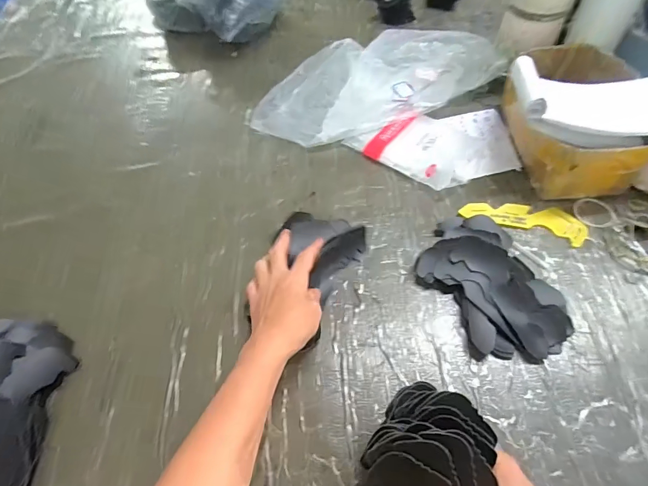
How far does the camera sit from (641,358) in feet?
1.350

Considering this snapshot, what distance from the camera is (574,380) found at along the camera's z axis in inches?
15.98

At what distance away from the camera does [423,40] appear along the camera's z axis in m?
0.676

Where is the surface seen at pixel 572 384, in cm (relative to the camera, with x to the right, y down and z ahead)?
(24.7, 14.1, 40.4)

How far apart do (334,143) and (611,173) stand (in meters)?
0.352

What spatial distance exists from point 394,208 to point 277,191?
0.161 metres

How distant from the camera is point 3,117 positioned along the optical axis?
2.092 feet

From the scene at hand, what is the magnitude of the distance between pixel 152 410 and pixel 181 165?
33.1 cm

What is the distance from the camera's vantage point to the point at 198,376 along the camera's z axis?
0.435m

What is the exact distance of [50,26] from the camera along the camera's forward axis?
783 mm

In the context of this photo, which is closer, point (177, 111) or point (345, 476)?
point (345, 476)

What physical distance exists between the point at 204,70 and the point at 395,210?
43.5 centimetres

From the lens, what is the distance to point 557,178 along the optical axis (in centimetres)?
49.4

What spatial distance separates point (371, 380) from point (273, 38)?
63.5 cm

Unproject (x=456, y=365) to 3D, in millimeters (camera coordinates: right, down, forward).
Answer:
(137, 127, 423)

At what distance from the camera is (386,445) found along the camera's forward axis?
0.308 metres

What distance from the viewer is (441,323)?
449 mm

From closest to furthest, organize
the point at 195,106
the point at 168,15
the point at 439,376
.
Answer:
the point at 439,376, the point at 195,106, the point at 168,15

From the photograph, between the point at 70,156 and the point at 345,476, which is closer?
the point at 345,476

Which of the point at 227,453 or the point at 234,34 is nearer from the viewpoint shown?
the point at 227,453

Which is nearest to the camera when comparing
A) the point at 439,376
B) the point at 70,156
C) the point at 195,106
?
the point at 439,376

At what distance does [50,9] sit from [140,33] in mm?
214

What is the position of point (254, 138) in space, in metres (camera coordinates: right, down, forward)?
(-0.105, -0.159, 0.615)
